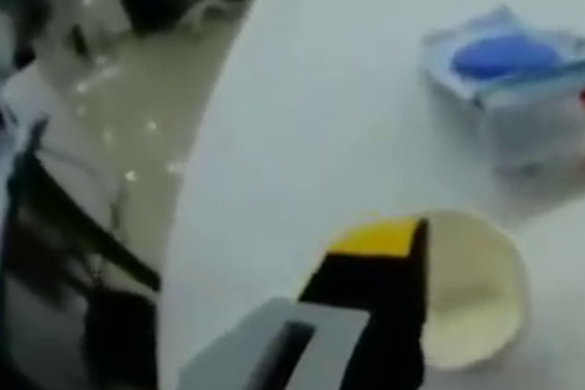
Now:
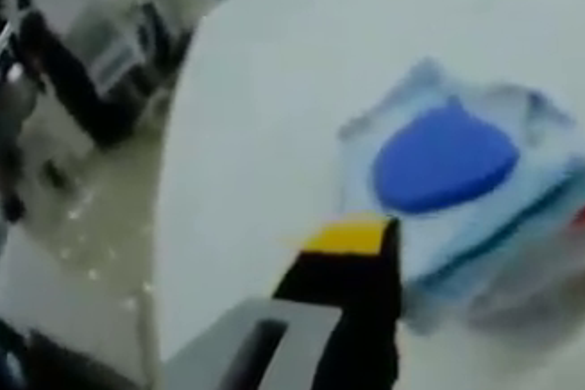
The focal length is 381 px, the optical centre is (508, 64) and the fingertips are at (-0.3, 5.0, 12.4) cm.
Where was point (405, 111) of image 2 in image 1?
[478, 34]
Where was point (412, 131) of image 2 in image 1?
[486, 41]
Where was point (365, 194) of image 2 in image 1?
[444, 71]
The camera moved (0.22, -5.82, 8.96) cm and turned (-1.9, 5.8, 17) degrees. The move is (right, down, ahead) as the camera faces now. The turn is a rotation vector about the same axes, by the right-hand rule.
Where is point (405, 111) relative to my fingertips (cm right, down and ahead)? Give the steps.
Same point in image 1: (478, 34)
Lens distortion: small
Without the rotation = (478, 34) rotated by (1.9, -5.8, -17) degrees = (430, 37)
Shift in y = 37 − 111 = -74 px
Pixels from centre = 37 − 64 = -27 px
Depth = (focal length × move down − pixels from centre × move ahead) / shift = (381 × (-5.82) − (-27) × 8.96) / (-74) = (-2217.42 − (-241.92)) / (-74) = -1975.5 / (-74) = 26.7 cm
Right of the camera ≈ -7.5 cm
Down from the camera ≈ 3.4 cm
Offset = (right, down, depth) − fingertips = (-7.5, 3.4, 26.7) − (-0.3, 5.0, 12.4) = (-7.2, -1.6, 14.3) cm
If I closed now, would that point be between the fingertips? no
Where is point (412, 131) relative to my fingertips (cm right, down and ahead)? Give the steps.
Same point in image 1: (486, 41)
Lens distortion: small
Without the rotation = (486, 41) rotated by (1.9, -5.8, -17) degrees = (440, 41)
Shift in y = 41 − 131 = -90 px
Pixels from centre = 41 − 64 = -23 px
Depth = (focal length × move down − pixels from centre × move ahead) / shift = (381 × (-5.82) − (-23) × 8.96) / (-90) = (-2217.42 − (-206.08)) / (-90) = -2011.34 / (-90) = 22.3 cm
Right of the camera ≈ -5.8 cm
Down from the camera ≈ 4.0 cm
Offset = (right, down, depth) − fingertips = (-5.8, 4.0, 22.3) − (-0.3, 5.0, 12.4) = (-5.5, -1.0, 9.9) cm
If I closed now, would that point be between the fingertips? no
